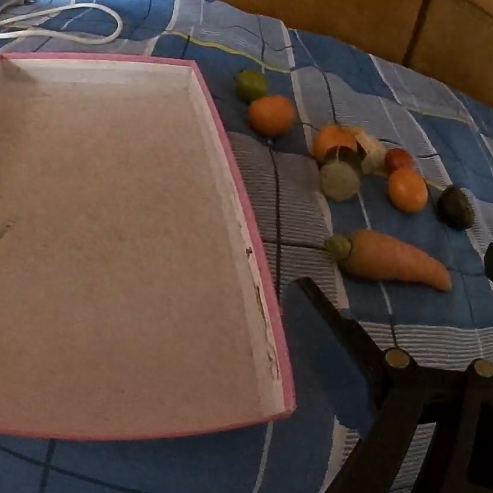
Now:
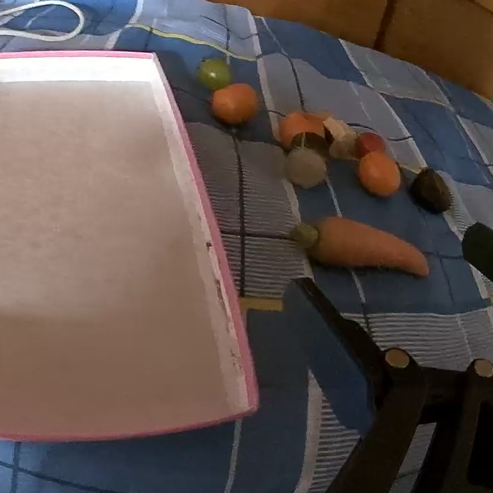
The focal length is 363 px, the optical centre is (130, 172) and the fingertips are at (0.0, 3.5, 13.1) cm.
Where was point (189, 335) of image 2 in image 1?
[226, 339]
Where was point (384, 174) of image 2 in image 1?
[411, 190]
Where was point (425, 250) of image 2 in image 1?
[448, 266]
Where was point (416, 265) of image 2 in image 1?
[440, 280]
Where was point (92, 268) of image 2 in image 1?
[133, 270]
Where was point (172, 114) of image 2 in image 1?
[212, 122]
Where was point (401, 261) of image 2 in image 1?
[426, 276]
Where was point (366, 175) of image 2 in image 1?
[395, 190]
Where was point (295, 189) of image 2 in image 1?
[327, 202]
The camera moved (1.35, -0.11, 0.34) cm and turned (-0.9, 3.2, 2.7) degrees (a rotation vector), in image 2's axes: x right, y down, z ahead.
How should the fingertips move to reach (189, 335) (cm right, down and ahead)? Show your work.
In image 1: (226, 339)
Lens distortion: too large to triangulate
Depth by eye ≈ 16.5 cm
Right of the camera ≈ 2.9 cm
Down from the camera ≈ 8.1 cm
Offset = (right, down, depth) − fingertips = (2.9, 8.1, 16.5) − (0.0, 3.5, 13.1) = (2.9, 4.6, 3.4) cm
Is that point where the fingertips would close? no
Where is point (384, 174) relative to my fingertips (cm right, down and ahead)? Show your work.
In image 1: (411, 190)
Lens distortion: too large to triangulate
Depth by eye ≈ 23.5 cm
Right of the camera ≈ 19.9 cm
Down from the camera ≈ 0.2 cm
Offset = (right, down, depth) − fingertips = (19.9, 0.2, 23.5) − (0.0, 3.5, 13.1) = (19.9, -3.3, 10.4) cm
Is that point where the fingertips would close? no
